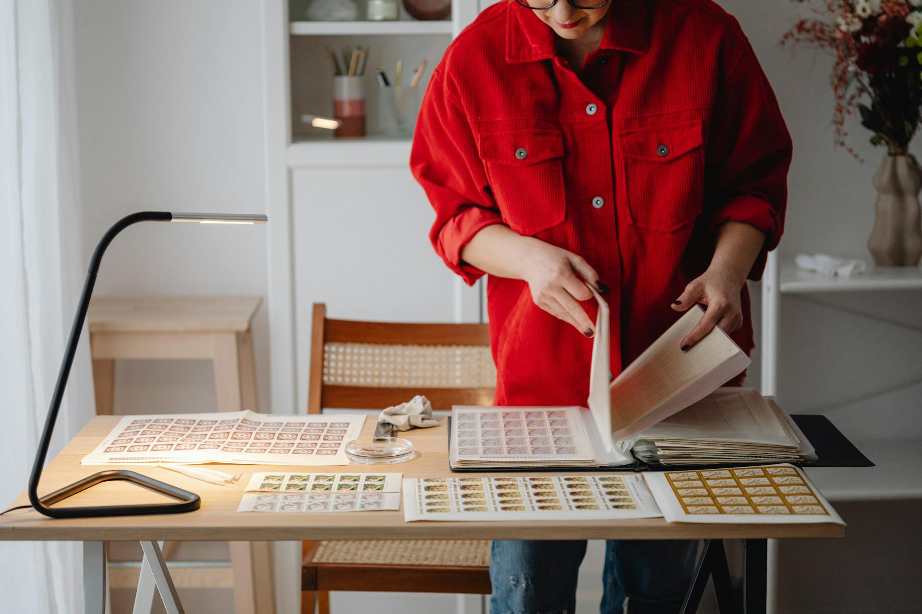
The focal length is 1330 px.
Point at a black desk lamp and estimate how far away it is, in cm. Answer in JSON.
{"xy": [62, 382], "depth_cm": 168.5}
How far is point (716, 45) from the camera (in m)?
1.941
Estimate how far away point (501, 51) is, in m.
1.979
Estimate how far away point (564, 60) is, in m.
1.943
